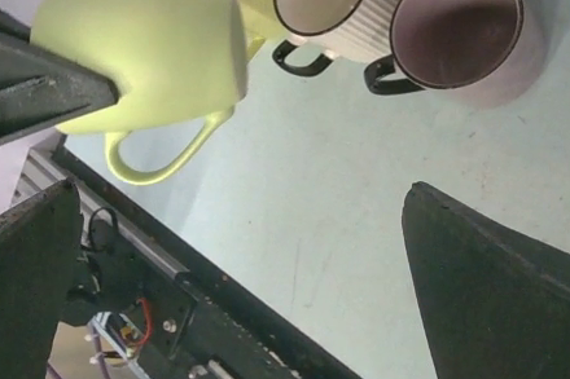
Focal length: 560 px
(1) Is the separation between the pale yellow-green cup near column 156, row 35 and the tool tip below 10 centimeters?
a: Yes
b: No
Solution: b
